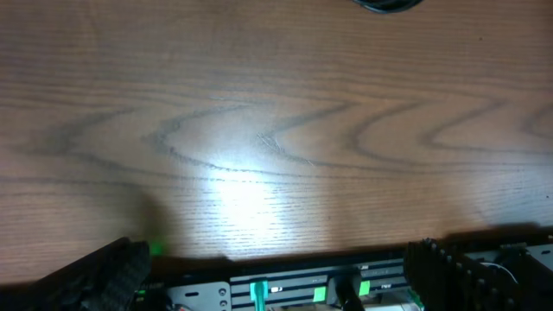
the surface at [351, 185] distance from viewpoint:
34.1 cm
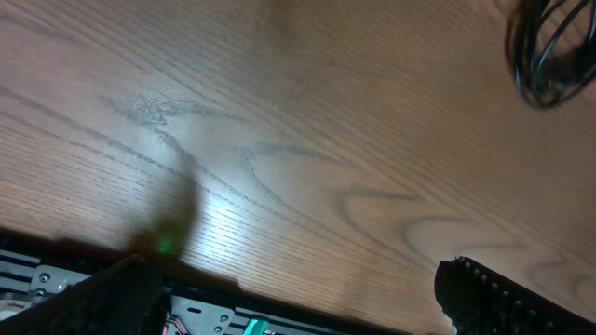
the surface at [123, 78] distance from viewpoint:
25.1 cm
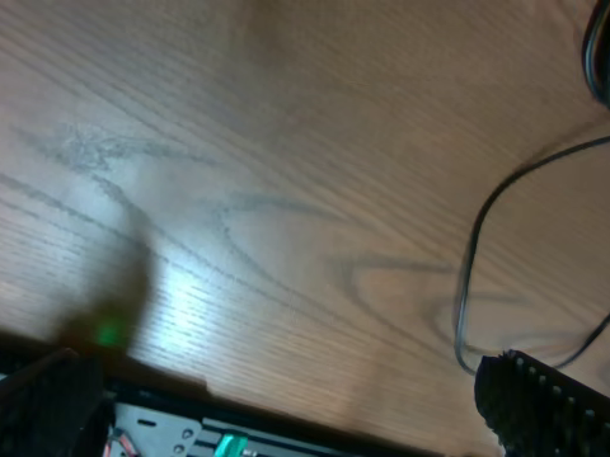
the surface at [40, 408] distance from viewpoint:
7.7 cm
